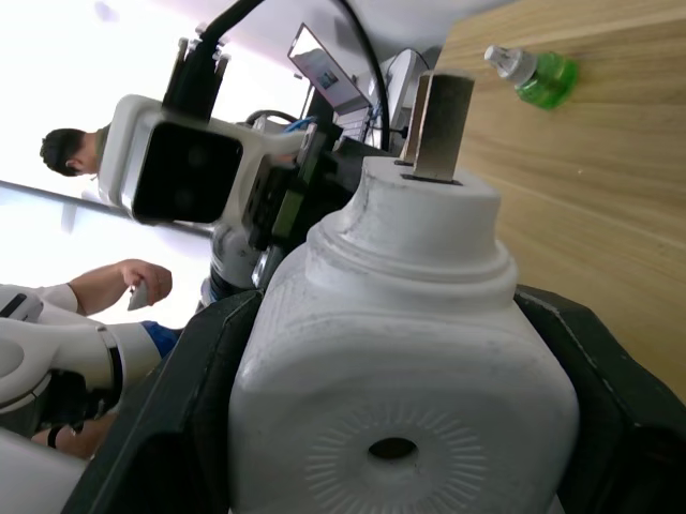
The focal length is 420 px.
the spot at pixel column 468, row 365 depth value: 6.1 centimetres
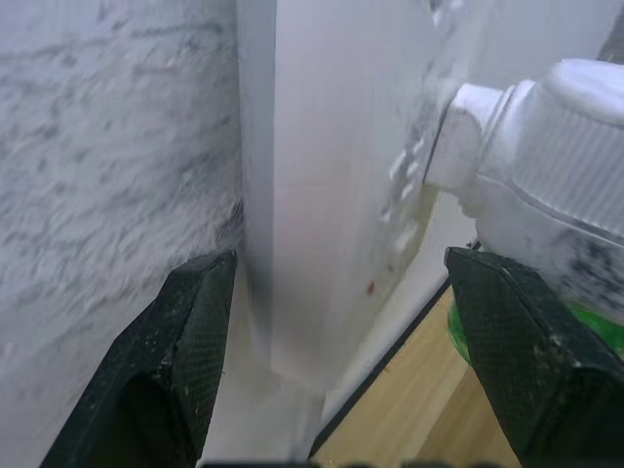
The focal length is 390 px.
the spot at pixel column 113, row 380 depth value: 5.6 centimetres
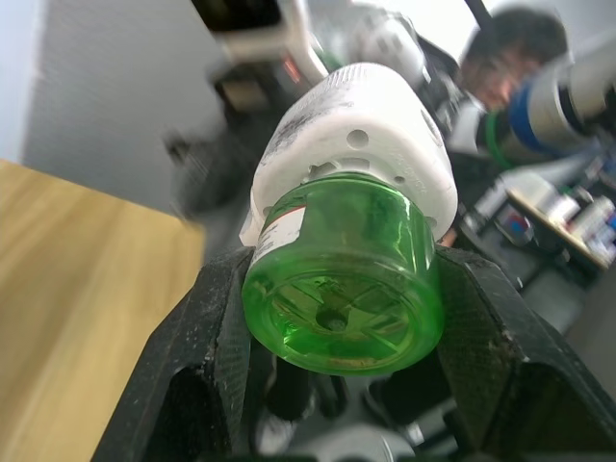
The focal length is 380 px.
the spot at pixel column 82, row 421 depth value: 25.2 centimetres
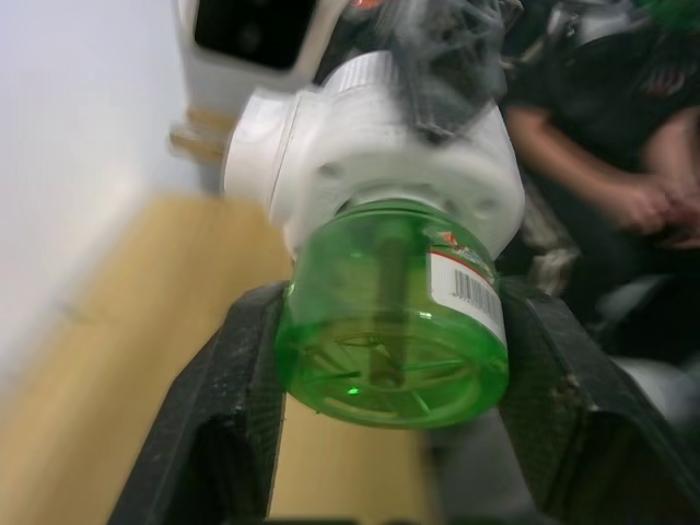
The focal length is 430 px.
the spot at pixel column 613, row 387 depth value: 6.1 centimetres
